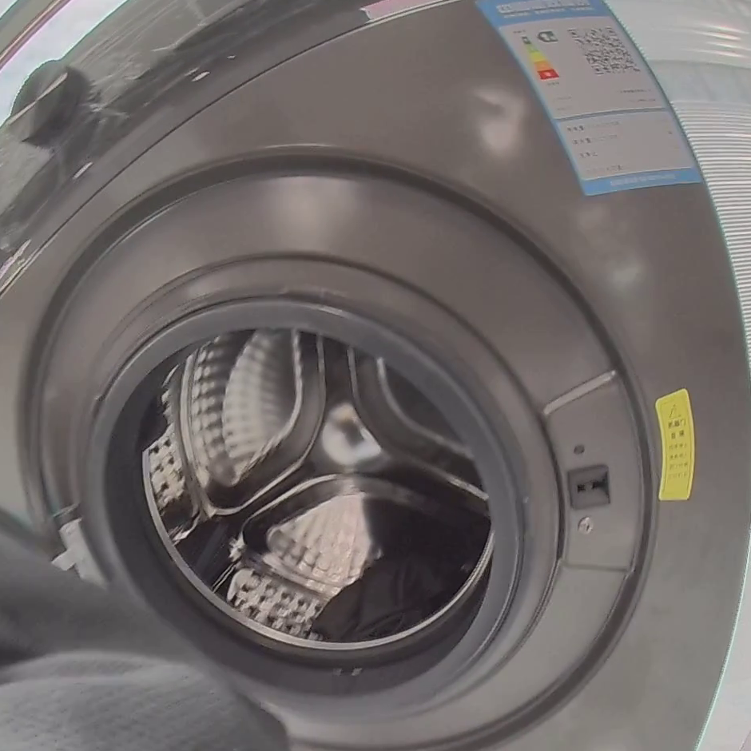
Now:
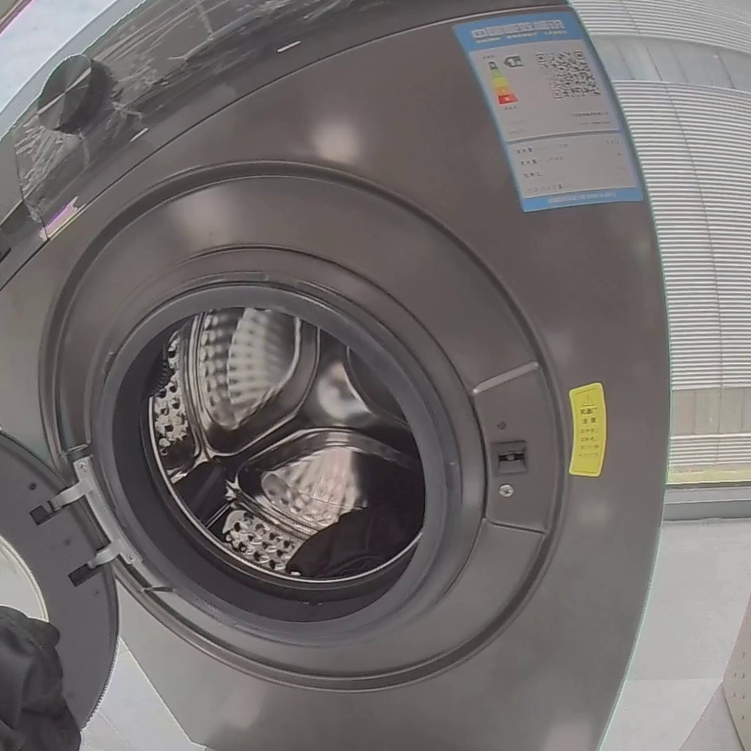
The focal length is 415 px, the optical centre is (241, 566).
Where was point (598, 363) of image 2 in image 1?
[677, 368]
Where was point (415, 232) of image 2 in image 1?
[465, 224]
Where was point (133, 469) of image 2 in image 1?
[129, 532]
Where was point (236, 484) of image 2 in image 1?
[240, 543]
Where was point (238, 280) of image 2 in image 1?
[250, 296]
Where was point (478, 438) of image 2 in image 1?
[552, 466]
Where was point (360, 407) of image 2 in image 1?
[372, 450]
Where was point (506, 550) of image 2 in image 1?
[584, 595]
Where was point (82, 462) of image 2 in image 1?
[71, 527]
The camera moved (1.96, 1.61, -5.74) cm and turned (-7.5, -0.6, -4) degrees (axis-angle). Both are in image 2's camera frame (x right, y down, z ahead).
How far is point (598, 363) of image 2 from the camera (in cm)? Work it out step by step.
In image 1: (677, 368)
Lens distortion: too large to triangulate
Estimated depth ~ 16.5 cm
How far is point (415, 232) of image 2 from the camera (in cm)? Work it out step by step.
In image 1: (465, 224)
Lens distortion: too large to triangulate
Estimated depth ~ 17.4 cm
